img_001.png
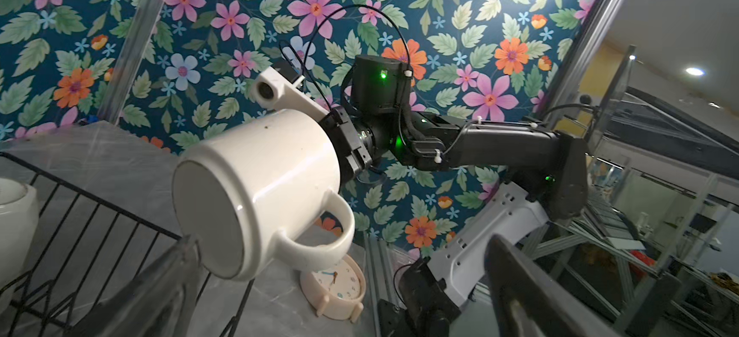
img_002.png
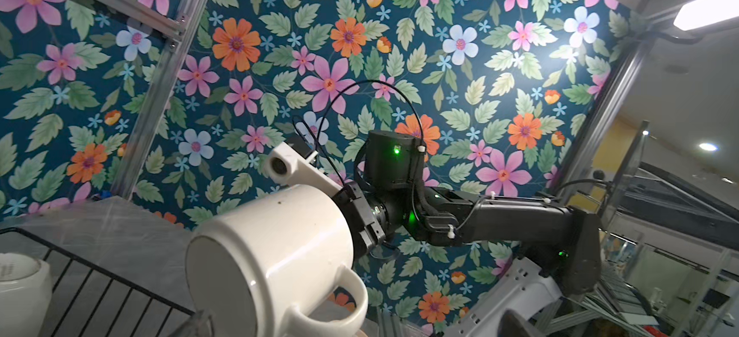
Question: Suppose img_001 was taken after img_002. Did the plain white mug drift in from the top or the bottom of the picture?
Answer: The bottom

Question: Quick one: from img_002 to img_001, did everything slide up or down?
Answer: Up

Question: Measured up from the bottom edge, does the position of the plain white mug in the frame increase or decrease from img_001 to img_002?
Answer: Decrease

